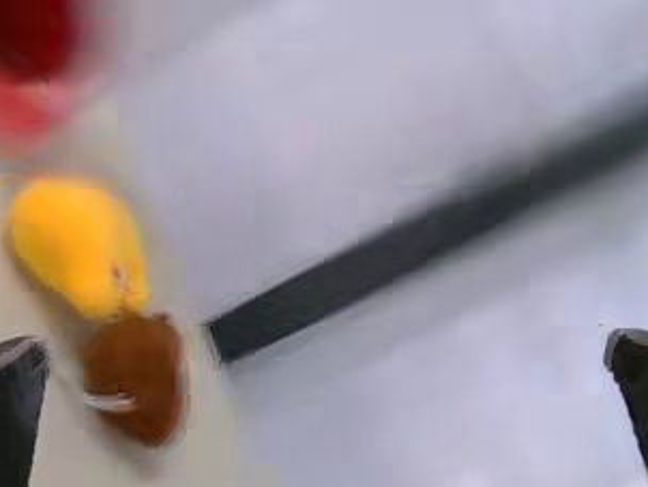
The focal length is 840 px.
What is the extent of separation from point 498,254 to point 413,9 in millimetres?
259

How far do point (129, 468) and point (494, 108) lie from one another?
0.515 m

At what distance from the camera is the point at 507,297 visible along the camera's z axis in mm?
793

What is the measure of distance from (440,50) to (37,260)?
1.681 ft

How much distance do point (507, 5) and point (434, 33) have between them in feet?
0.241

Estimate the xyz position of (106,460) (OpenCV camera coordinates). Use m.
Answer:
(-0.123, 0.122, 0.459)

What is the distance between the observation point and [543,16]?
2.745ft

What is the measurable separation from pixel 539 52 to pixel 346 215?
0.240 meters

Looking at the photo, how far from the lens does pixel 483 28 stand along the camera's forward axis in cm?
84.3

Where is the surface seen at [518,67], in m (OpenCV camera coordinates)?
(0.184, -0.168, 0.832)

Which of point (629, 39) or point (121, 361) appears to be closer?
point (121, 361)

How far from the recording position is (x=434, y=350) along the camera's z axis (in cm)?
79.3

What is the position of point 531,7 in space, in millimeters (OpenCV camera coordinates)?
(197, -227, 840)

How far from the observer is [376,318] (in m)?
0.813

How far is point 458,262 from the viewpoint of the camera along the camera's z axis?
0.810m

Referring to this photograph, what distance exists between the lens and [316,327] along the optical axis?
2.690 ft

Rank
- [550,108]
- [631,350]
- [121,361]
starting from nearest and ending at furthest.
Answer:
[631,350] < [121,361] < [550,108]

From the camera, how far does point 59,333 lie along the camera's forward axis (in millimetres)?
473

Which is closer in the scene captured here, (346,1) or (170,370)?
(170,370)

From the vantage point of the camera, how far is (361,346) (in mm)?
808

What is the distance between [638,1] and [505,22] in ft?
0.402

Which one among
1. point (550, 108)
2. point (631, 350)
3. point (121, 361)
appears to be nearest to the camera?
point (631, 350)
